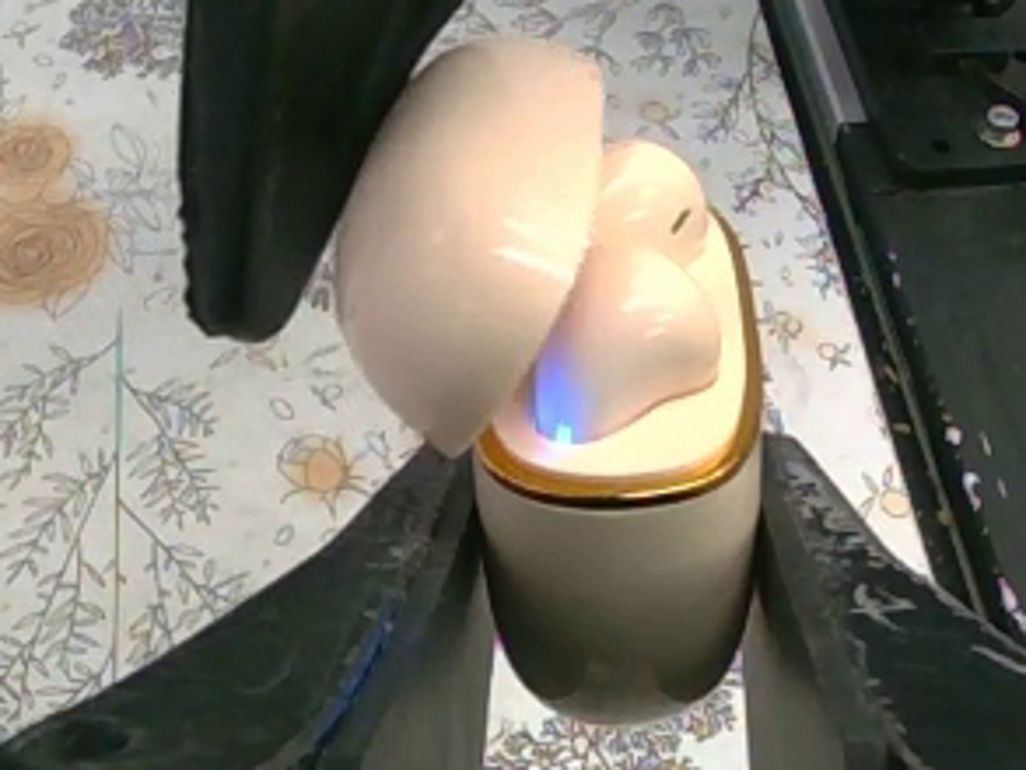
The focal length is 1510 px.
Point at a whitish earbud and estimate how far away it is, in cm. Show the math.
Pixel: (635, 341)
Endpoints: (626, 246), (626, 425)
Size in the image = 425 − 246 = 179 px
Real size ≈ 1.4 cm
Depth = focal length × real size ÷ size in the image = 1510 × 1.4 ÷ 179 = 11.8 cm
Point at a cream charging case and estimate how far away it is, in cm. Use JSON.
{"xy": [614, 516], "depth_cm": 10.7}
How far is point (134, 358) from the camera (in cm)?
41.1
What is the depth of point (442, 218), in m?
0.107
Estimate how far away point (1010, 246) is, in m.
0.453
